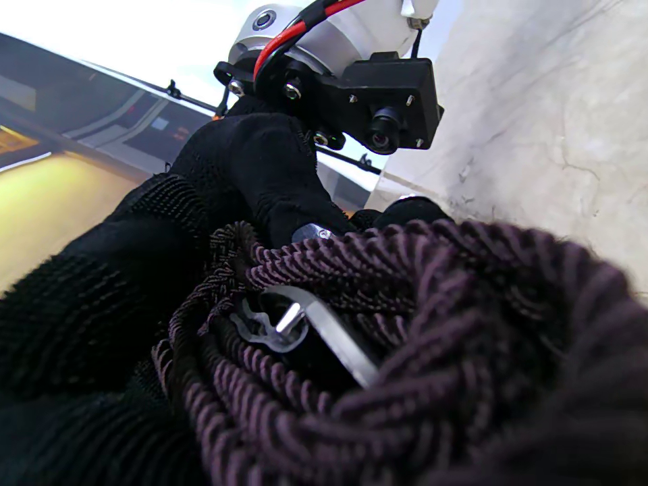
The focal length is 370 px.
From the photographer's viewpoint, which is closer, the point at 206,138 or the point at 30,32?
the point at 206,138

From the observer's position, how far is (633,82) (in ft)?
0.711

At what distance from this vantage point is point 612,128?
21.9 cm

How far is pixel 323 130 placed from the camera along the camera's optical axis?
20.1 centimetres

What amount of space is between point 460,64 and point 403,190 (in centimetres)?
20.5

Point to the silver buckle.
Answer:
[335, 335]

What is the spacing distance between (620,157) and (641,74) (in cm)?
5.4

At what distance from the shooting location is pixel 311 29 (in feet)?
0.573

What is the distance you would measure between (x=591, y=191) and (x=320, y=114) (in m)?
0.167

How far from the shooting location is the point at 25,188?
60.8 cm

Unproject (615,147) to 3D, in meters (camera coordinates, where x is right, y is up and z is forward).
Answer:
(0.170, 0.055, 0.211)

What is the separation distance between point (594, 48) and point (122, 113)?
3.195 ft

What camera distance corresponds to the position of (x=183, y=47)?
0.990 meters

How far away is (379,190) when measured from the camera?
0.799m

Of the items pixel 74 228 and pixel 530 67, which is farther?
pixel 74 228

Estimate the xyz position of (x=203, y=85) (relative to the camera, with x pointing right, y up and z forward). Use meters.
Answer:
(-0.329, 0.430, 1.031)

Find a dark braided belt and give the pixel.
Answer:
[421,325]

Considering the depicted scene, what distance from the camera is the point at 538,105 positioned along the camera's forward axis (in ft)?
1.011

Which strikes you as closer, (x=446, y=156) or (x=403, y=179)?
(x=446, y=156)
